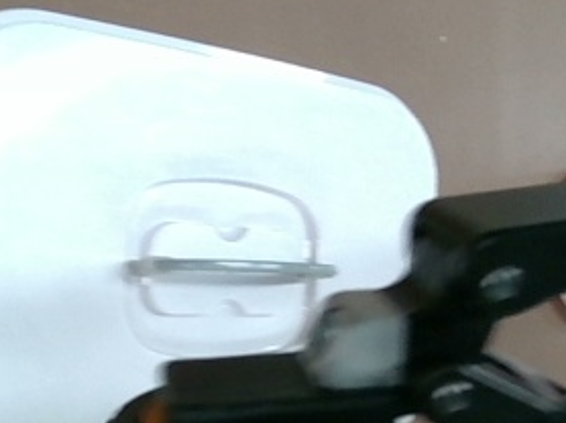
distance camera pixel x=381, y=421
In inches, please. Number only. 5.6
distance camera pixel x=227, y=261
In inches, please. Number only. 16.9
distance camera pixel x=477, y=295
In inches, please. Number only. 5.6
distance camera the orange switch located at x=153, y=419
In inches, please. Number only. 5.3
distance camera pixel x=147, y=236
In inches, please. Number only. 15.9
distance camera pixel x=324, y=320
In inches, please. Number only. 5.9
